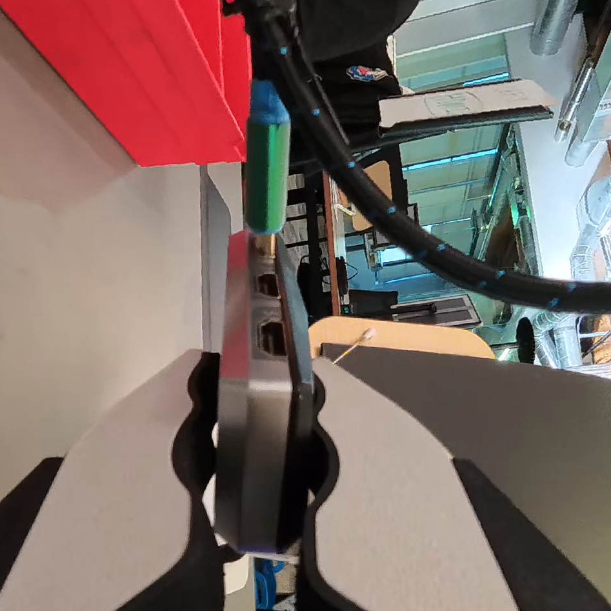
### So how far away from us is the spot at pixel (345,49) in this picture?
About 1.261 m

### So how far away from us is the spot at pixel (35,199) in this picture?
About 0.322 m

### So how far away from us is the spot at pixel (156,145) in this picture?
About 0.449 m

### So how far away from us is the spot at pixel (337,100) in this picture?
About 1.488 m

